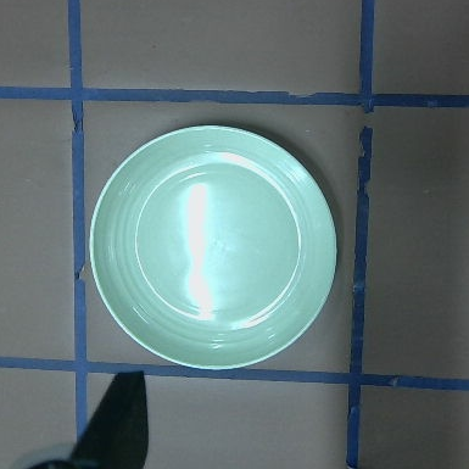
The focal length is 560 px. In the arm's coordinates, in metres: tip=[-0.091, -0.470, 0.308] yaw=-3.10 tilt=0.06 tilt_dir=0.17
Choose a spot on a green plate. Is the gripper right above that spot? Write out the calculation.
Green plate: at (215, 247)
Where the gripper would land: (307, 205)
Offset right in the image ≈ -0.080 m
Offset up in the image ≈ -0.037 m
Image right, in the arm's axes = (cos(yaw), sin(yaw)) = (cos(-3.10), sin(-3.10)) = (-0.999, -0.042)
Image up, in the arm's axes = (-sin(yaw), cos(yaw)) = (0.042, -0.999)
Move = offset right · image right + offset up · image up = -0.080 · (-0.999, -0.042) + (-0.037) · (0.042, -0.999) = (0.078, 0.040) m
Target = tip + move = (-0.091, -0.470) + (0.078, 0.040) = (-0.013, -0.430) m
Length of the move = √(0.078² + 0.040²) = 0.088 m
Lined up (within 0.02 m)? 0.088 ≥ 0.02, so no
